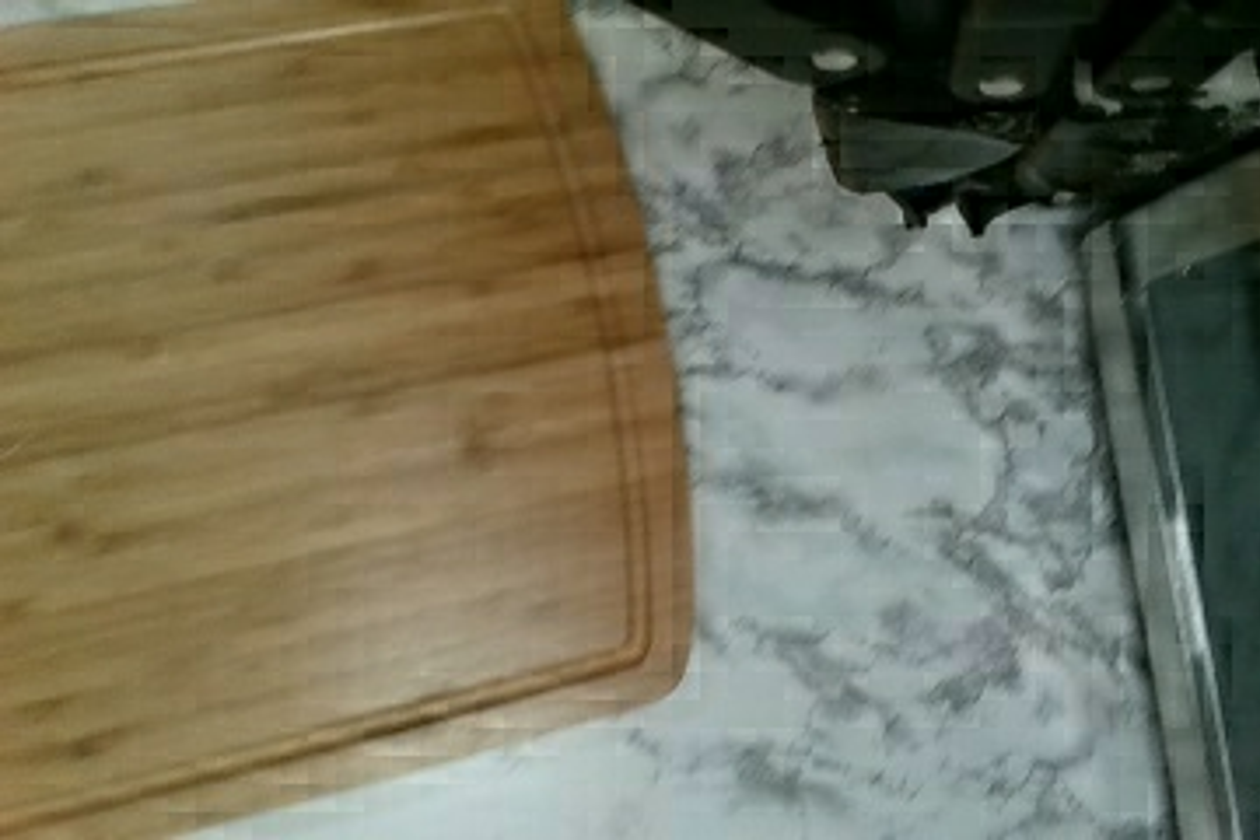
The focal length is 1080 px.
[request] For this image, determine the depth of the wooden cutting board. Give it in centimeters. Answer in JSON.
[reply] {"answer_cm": 40.1}
